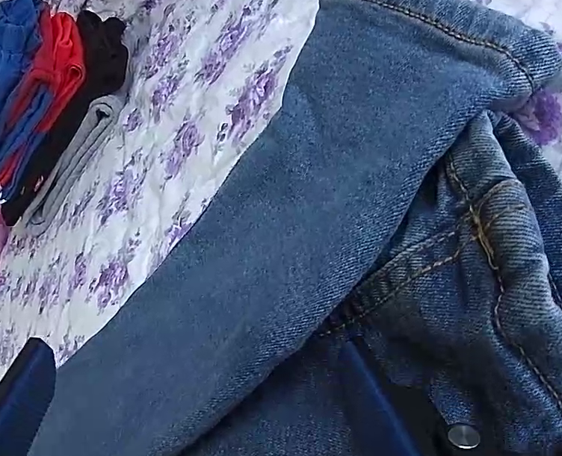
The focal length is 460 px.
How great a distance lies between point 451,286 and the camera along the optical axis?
4.10 inches

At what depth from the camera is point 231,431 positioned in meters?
0.142

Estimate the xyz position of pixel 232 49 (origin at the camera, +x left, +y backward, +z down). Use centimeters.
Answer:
(3.2, -31.0, -12.7)

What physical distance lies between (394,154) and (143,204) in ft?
0.788

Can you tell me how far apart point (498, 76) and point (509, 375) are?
69 mm

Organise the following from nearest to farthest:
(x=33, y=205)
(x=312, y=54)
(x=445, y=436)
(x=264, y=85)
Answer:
(x=445, y=436) < (x=312, y=54) < (x=264, y=85) < (x=33, y=205)

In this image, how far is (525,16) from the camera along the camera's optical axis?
0.408 ft

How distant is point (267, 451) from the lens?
128 millimetres

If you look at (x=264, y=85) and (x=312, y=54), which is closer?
(x=312, y=54)

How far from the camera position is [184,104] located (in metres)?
0.339

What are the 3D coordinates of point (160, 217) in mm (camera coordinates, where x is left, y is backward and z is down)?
(79, -294, -7)

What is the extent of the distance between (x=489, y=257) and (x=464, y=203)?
0.049ft

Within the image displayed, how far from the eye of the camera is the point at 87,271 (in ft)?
1.139

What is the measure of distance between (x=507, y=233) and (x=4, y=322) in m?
0.643

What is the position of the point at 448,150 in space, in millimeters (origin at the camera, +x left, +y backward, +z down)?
(-43, -110, -19)

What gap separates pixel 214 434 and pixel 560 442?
4.37 inches

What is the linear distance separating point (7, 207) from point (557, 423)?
24.53 inches

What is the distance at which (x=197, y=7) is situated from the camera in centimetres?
41.1

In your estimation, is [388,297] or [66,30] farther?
[66,30]

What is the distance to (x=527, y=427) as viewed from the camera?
0.079 meters

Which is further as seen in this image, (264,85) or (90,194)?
(90,194)

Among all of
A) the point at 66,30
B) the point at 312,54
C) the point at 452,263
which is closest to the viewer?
the point at 452,263

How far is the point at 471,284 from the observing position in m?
0.100
